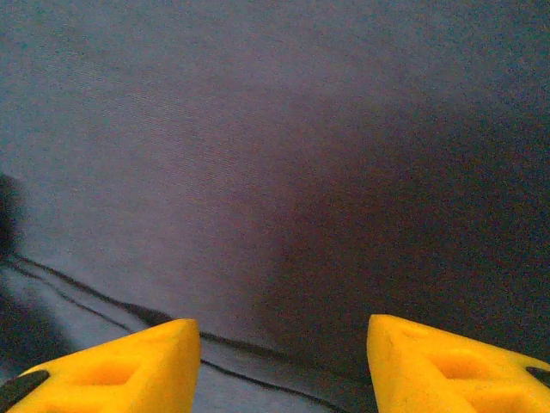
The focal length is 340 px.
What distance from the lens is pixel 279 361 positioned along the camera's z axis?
0.111 metres

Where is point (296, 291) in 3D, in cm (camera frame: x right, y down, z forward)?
(0.7, 2.6, 10.9)

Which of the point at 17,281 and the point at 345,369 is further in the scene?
the point at 17,281

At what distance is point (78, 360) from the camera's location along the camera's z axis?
0.222 ft

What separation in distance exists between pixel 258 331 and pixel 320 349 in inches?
0.85

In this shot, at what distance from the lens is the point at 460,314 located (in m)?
0.092

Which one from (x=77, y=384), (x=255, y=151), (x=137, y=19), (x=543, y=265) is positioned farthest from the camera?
(x=137, y=19)

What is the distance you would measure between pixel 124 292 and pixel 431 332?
113 millimetres

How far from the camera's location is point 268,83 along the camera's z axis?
114 millimetres

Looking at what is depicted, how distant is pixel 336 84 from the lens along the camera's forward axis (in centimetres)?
10.6

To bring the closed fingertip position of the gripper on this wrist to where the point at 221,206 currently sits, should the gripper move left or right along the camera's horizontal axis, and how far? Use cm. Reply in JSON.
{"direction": "left", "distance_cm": 2.1}

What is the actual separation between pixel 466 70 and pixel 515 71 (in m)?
0.011

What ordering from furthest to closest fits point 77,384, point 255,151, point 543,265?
1. point 255,151
2. point 543,265
3. point 77,384

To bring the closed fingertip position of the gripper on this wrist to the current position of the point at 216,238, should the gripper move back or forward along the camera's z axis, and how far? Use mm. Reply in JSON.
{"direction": "forward", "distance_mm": 27}

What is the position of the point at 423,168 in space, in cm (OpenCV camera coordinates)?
(4.2, -1.2, 9.6)

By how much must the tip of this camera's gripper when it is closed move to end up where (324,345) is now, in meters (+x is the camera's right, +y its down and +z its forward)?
(0.013, 0.008, 0.013)

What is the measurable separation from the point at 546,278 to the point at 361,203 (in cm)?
5.0

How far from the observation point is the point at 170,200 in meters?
0.128

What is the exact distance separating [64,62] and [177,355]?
0.144m

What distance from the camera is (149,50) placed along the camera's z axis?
5.26 inches

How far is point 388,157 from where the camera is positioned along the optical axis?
0.327 feet

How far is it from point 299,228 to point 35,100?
0.142 meters

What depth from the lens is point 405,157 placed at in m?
0.098

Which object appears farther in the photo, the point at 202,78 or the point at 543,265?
the point at 202,78

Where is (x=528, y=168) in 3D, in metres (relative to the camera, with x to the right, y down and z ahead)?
(0.066, -0.011, 0.087)

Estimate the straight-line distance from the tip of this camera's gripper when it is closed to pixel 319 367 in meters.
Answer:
0.023

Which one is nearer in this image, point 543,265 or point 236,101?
point 543,265
